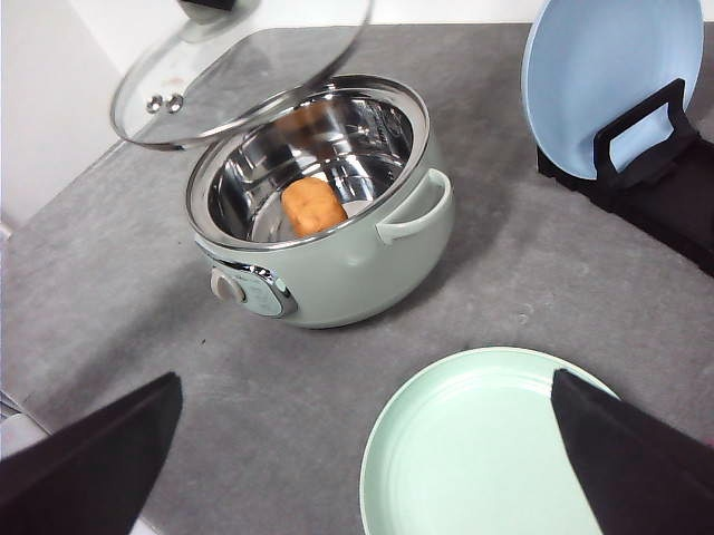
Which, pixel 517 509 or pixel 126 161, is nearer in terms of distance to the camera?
pixel 517 509

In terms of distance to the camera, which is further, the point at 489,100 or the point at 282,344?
the point at 489,100

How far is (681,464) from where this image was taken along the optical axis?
2.92 inches

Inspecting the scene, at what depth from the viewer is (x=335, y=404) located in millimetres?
444

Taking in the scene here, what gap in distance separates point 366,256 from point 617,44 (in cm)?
31.5

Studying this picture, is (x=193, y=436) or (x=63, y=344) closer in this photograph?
(x=193, y=436)

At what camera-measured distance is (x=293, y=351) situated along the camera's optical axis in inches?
19.43

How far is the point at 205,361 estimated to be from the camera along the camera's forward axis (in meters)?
0.52

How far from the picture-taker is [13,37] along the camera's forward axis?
4.129 feet

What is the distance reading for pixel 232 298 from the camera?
0.46 meters

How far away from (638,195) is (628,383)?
19.3 centimetres

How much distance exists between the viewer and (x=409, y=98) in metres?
0.47

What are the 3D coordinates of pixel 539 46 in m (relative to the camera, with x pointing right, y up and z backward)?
(0.147, 0.187, -0.432)

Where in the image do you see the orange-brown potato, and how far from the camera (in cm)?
(312,207), 46.9 cm

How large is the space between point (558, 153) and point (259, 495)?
15.79 inches

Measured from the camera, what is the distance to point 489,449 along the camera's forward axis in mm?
376

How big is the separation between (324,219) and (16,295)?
0.50 m

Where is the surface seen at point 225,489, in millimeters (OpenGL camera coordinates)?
(-117, -187, -424)

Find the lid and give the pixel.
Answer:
(240, 79)
